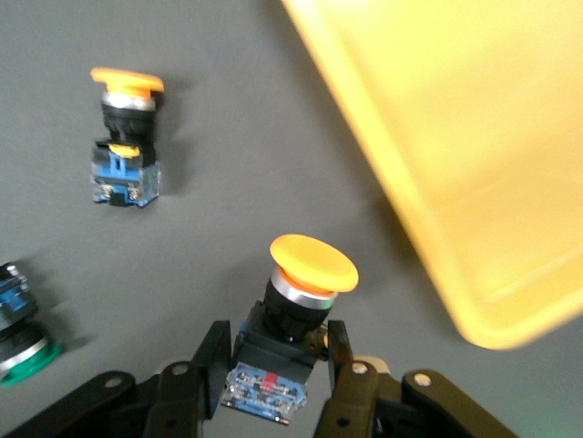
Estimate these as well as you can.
Q1. Find the depth of the spot at pixel (307, 55).
A1. about 229 mm

Q2. I need to know which of the yellow button at pixel (301, 292) and the spot at pixel (506, 238) is farther from the camera.
A2. the spot at pixel (506, 238)

Q3. What depth would a depth sensor at the camera report for the spot at pixel (528, 169)?
A3. about 259 mm

Q4. From where this photo was taken, how far away is the spot at pixel (526, 188)?
A4. about 263 mm

Q5. How far is it from the yellow button at pixel (301, 292) over to the spot at pixel (31, 116)?
A5. about 217 mm

Q6. Which is closer: the spot at pixel (31, 116), the spot at pixel (101, 291)?
A6. the spot at pixel (31, 116)

